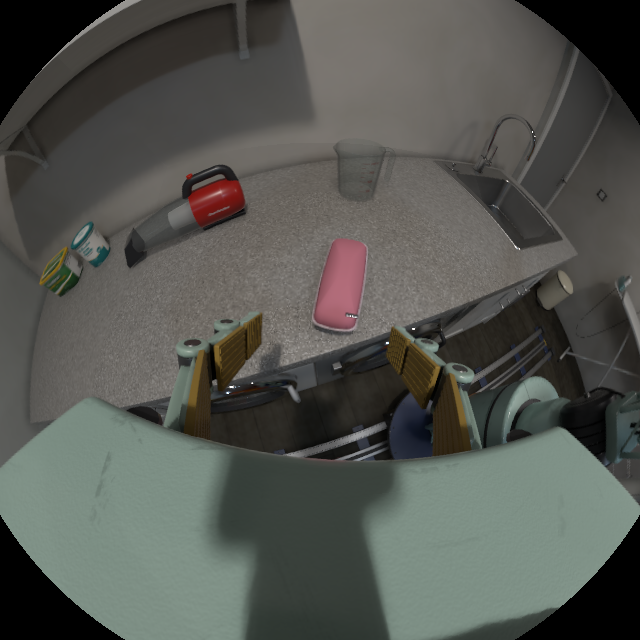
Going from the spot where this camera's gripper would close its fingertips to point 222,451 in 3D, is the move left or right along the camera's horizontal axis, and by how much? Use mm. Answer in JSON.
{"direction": "left", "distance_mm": 20}

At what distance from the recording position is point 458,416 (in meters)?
0.075

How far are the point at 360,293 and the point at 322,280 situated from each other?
67 mm

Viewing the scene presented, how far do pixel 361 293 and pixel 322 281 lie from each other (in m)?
0.069

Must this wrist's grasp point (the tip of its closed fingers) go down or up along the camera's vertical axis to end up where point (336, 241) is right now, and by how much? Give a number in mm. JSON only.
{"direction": "up", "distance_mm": 166}

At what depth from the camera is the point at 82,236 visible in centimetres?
37.6

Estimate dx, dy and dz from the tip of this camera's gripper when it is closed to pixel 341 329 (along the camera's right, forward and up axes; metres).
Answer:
(0.028, 0.154, 0.004)

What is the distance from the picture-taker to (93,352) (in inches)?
14.28

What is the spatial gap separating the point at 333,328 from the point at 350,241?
0.174 metres

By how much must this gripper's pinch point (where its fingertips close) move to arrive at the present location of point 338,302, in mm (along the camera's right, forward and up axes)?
(23, 150, 46)

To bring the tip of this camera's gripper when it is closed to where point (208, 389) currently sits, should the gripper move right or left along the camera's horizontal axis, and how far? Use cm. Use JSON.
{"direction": "left", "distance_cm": 6.9}

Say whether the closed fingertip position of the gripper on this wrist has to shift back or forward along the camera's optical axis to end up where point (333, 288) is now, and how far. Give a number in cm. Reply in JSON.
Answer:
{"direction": "forward", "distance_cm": 15.6}

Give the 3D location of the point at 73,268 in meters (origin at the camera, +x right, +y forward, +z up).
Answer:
(-0.853, 0.427, 0.178)

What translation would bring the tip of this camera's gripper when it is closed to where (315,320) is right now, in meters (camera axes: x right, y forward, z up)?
(-0.013, 0.160, 0.018)

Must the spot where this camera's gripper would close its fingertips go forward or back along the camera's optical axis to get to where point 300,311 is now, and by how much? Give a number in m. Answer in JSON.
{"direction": "forward", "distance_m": 0.203}

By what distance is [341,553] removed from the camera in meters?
0.014

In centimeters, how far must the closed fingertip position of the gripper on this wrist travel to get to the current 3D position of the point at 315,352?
17.6

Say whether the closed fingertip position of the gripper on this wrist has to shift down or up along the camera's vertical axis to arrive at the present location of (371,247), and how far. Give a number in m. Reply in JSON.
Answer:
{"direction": "up", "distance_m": 0.176}

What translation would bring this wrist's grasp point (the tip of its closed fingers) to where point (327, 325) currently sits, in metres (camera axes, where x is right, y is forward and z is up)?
(0.006, 0.156, 0.010)

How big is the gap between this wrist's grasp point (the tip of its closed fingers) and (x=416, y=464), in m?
0.172
